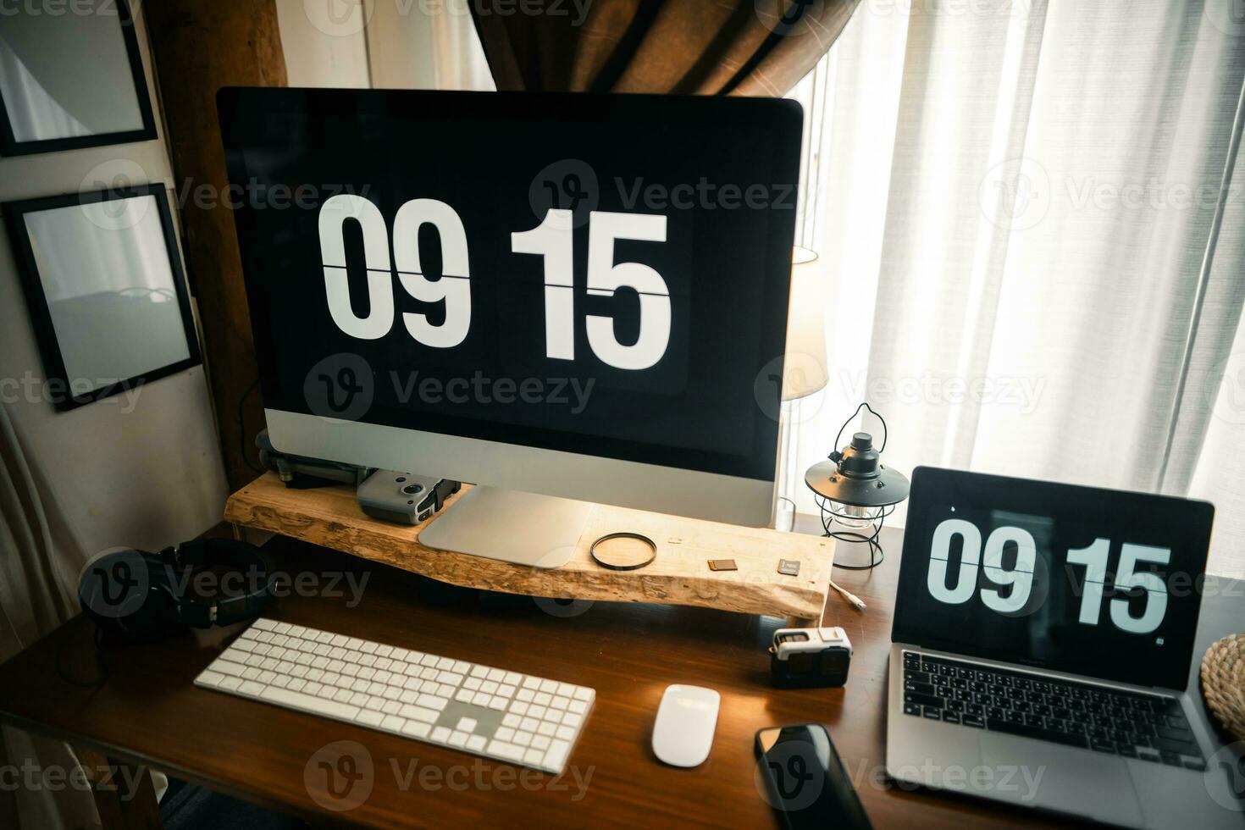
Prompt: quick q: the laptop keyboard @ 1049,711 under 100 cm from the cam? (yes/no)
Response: Yes

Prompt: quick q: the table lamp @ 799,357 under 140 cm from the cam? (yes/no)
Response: Yes

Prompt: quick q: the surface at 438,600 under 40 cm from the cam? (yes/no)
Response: No

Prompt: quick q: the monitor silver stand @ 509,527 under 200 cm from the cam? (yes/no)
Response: Yes

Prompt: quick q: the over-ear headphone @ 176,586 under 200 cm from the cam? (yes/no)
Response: Yes

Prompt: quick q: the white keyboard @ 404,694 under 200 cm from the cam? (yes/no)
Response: Yes

